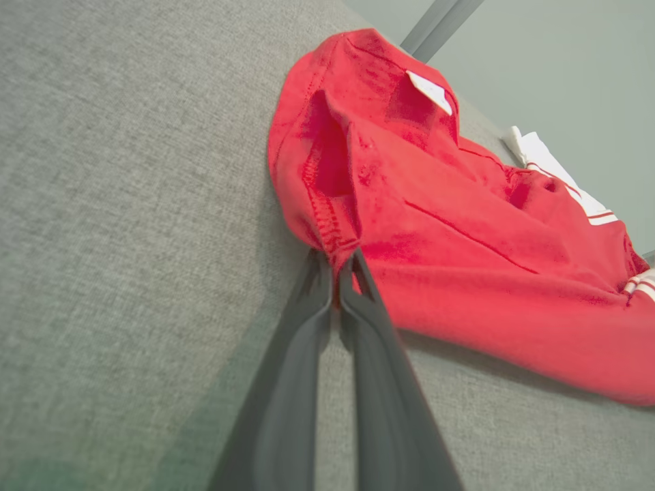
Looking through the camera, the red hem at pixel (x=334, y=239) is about 10.9cm away.
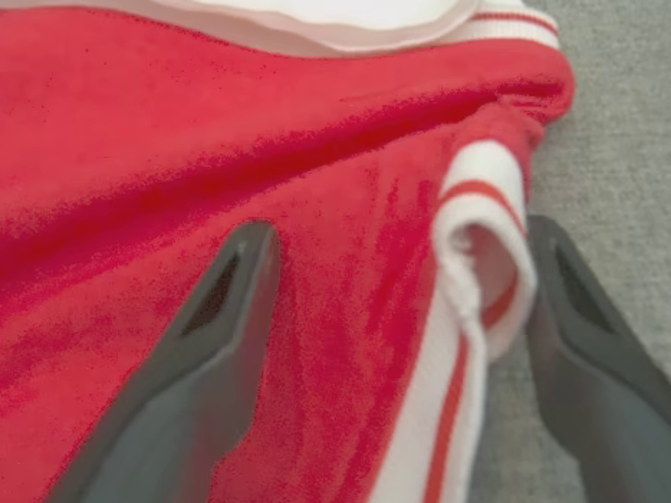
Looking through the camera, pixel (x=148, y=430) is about 7.5cm away.
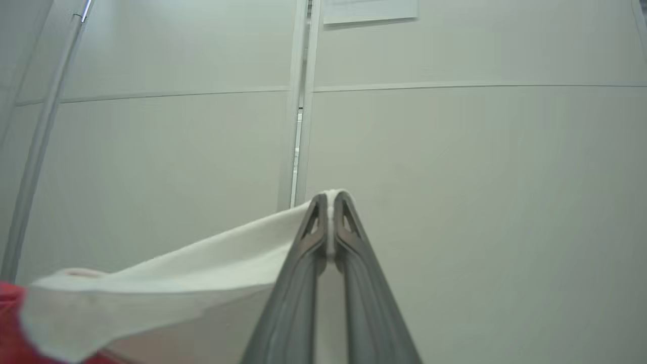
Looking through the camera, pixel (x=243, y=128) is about 61.8cm away.
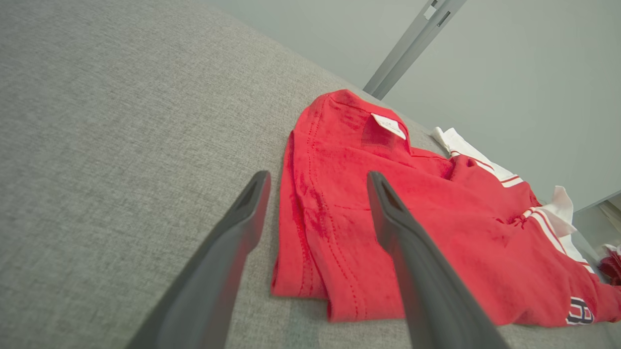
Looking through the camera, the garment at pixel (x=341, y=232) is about 14.2cm away.
